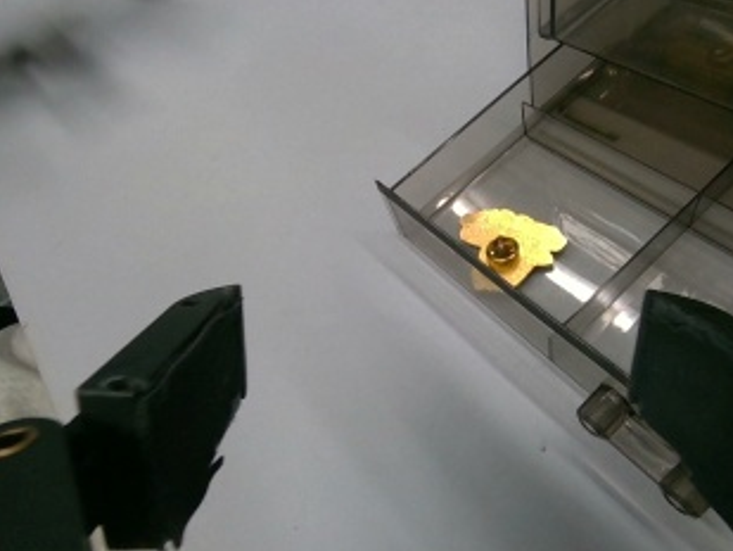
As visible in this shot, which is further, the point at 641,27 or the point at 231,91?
the point at 231,91

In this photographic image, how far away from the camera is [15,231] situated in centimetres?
28.3

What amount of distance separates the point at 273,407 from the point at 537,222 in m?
0.114

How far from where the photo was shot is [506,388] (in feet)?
0.526

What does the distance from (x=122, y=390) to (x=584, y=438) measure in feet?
0.423

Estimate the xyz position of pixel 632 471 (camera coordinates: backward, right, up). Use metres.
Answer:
(-0.138, 0.073, -0.054)

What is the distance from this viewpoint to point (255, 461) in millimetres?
174

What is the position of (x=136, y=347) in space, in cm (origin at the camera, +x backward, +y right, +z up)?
(-7.3, -3.2, -1.0)

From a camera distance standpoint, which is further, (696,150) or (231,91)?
(231,91)

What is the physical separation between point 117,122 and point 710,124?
0.304 metres

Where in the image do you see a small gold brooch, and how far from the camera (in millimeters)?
(511,245), 178 millimeters

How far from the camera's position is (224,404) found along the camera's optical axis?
8.7 centimetres

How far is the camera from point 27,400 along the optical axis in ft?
1.112

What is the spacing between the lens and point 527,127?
21.0cm

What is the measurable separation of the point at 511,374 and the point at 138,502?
12.2 cm

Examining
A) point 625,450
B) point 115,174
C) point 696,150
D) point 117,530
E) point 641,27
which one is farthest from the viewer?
point 115,174

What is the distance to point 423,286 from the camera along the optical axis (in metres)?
0.188

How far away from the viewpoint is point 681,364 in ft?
0.260
